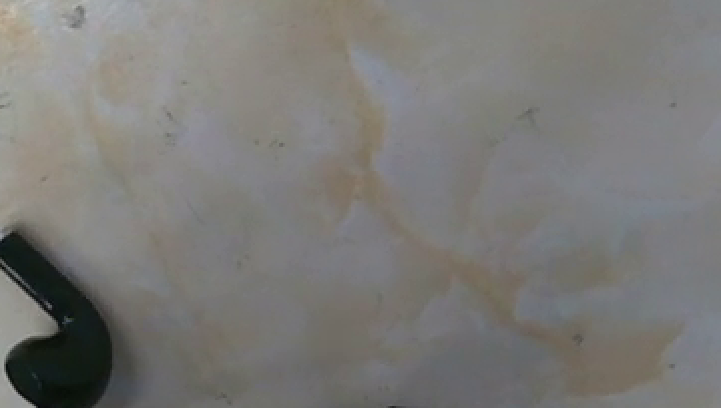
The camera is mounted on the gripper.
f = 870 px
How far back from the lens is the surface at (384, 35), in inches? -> 5.2 in.
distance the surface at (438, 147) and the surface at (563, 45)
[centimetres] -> 2.3 cm.
